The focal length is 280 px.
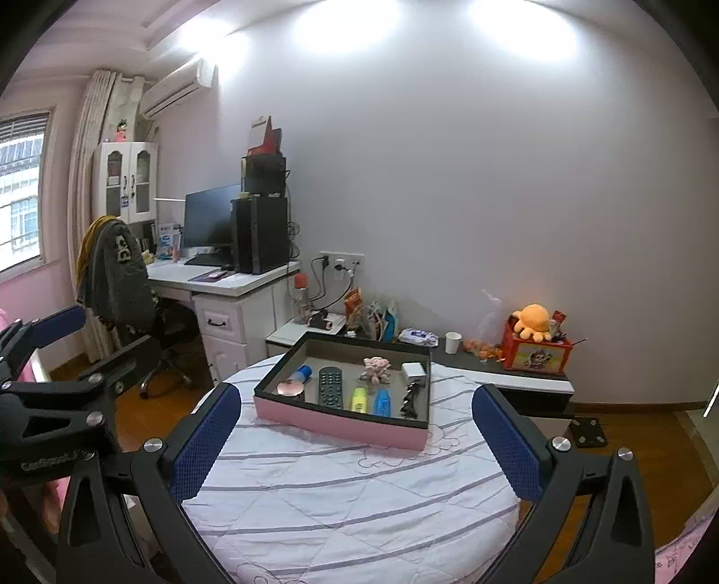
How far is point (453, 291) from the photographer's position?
1.304 meters

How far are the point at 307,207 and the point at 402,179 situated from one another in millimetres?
531

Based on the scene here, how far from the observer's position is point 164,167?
167.2cm

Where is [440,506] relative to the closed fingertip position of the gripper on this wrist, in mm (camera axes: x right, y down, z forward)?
(108, 215, 143)

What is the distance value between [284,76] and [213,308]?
1.407 meters

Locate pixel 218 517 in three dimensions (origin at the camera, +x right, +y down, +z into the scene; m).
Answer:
(-0.168, 0.258, 0.237)

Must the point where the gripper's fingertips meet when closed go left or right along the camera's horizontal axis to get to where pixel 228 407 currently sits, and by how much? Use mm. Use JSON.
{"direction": "left", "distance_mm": 51}

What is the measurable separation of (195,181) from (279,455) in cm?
197.6

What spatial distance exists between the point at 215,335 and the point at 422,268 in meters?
1.042

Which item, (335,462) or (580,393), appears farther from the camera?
(580,393)

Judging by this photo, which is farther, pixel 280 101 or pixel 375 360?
pixel 280 101

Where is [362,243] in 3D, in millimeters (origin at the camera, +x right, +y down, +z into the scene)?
(43, -325, 1386)

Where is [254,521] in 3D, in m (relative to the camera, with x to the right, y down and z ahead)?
(-0.121, 0.257, 0.243)

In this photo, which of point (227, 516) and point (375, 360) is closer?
point (227, 516)

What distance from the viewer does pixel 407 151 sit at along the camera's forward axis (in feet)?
3.823

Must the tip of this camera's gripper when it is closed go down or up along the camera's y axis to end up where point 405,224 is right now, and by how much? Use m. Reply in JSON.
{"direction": "up", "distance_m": 0.437}

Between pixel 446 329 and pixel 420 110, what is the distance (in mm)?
1121

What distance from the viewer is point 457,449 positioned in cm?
36.5

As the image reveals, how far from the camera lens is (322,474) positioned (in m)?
0.329

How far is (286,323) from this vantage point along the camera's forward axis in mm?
1458

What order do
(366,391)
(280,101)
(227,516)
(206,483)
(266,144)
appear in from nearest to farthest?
(227,516) → (206,483) → (366,391) → (266,144) → (280,101)

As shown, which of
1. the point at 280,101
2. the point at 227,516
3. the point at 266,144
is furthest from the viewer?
the point at 280,101

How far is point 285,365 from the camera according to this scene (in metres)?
0.521

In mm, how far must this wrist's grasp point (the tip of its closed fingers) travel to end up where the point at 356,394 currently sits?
364

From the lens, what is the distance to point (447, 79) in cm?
96.4

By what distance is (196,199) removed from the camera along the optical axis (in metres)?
1.446

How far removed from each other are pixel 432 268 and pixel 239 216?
953 mm
